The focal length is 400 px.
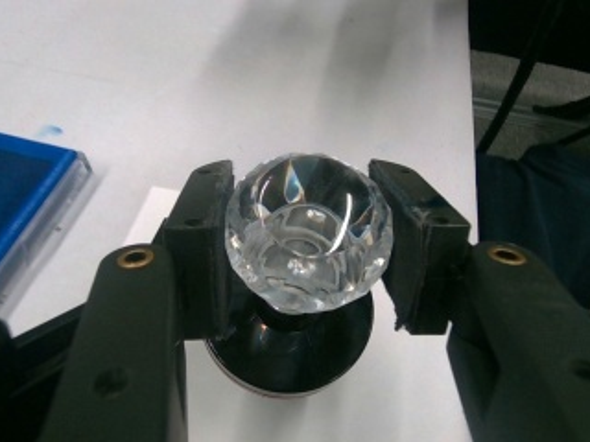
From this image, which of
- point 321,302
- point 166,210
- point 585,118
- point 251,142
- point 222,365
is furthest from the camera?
point 585,118

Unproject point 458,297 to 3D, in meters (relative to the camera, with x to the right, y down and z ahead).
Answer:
(0.033, 0.015, 0.081)

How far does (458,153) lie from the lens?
0.223 m

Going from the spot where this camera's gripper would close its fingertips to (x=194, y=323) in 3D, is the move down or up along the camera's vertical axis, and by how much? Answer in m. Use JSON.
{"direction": "down", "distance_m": 0.026}

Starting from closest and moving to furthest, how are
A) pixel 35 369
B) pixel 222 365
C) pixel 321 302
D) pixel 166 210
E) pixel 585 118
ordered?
pixel 35 369, pixel 321 302, pixel 222 365, pixel 166 210, pixel 585 118

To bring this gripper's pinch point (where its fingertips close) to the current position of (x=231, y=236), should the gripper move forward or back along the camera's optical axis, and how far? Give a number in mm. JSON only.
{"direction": "back", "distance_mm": 22}

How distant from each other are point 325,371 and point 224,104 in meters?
0.173

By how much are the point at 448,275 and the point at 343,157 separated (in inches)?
5.54

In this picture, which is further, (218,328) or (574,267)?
(574,267)

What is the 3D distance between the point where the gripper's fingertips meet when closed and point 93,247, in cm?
11.5

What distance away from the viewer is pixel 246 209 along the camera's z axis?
87 mm

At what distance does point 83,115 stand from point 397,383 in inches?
8.26

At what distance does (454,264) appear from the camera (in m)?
0.081

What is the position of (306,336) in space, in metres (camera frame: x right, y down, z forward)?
(0.003, 0.031, 0.107)

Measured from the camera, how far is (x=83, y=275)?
16.9 cm

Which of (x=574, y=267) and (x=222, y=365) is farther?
(x=574, y=267)

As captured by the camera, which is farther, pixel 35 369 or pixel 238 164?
pixel 238 164

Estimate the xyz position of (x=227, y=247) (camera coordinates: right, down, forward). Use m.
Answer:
(-0.014, 0.006, 0.085)

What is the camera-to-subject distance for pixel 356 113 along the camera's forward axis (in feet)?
0.771

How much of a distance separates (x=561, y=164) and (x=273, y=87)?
0.761 ft

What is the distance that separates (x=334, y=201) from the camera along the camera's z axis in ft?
0.279

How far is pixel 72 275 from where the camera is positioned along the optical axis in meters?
0.168

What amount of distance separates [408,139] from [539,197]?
5.21 inches

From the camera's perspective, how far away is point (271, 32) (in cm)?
27.2

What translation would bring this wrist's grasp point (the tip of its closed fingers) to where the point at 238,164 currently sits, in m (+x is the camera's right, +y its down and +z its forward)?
(-0.030, -0.025, 0.100)

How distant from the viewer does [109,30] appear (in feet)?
0.862

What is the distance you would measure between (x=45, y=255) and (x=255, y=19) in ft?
0.679
